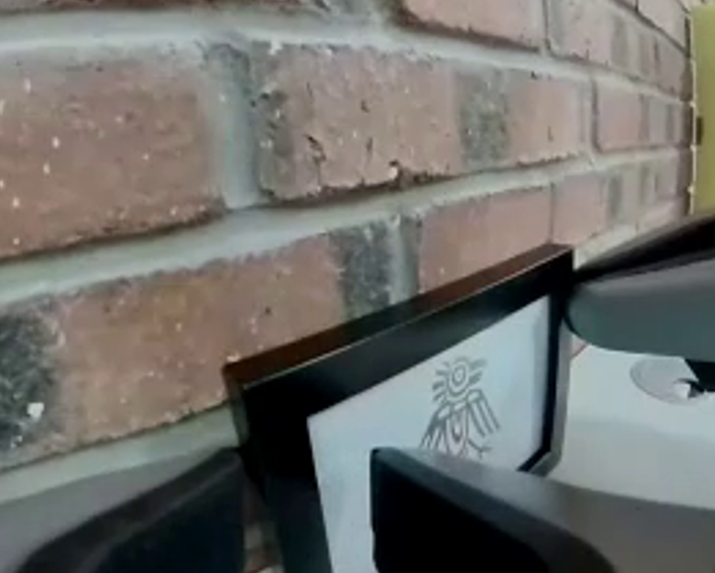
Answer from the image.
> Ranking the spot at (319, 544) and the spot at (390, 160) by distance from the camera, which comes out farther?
The spot at (390, 160)
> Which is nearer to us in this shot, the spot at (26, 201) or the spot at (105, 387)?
The spot at (26, 201)
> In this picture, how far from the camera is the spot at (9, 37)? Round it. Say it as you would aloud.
Six centimetres
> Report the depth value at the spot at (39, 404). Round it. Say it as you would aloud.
Nine centimetres
